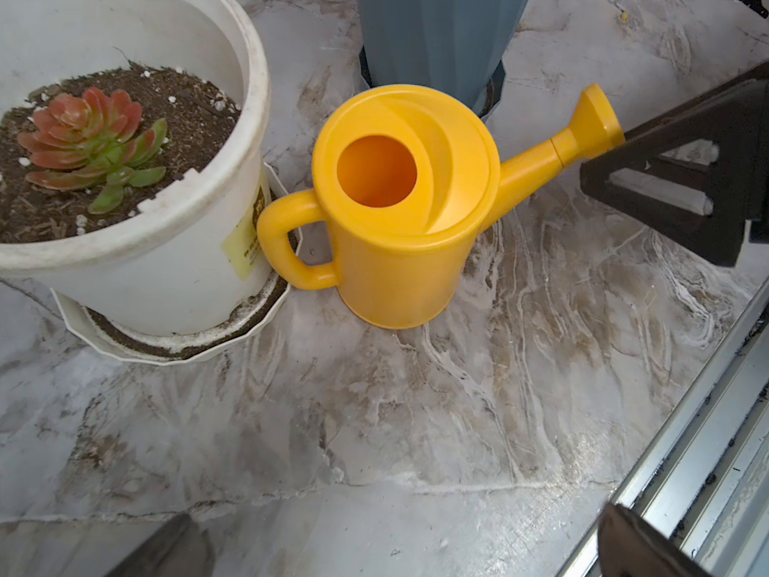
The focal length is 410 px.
**How far does the hand need to go straight ahead to be even with the yellow watering can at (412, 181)? Answer in a sentence.**
It's 15 cm.

**How do I get my jaws over to the wider white pot at (33, 14)? Need all three directions. Tell me briefly.**
Approximately 18 cm left, 12 cm up and 18 cm forward.

**lateral/vertical alignment correction for the yellow watering can
Answer in a sentence.**
Correction is 0 cm right and 5 cm up.

**What's the left-right, up-down, front-back correction to get the jaws on the blue-grey pot at (437, 26)? Tell me briefly.**
Roughly 2 cm right, 12 cm up and 25 cm forward.

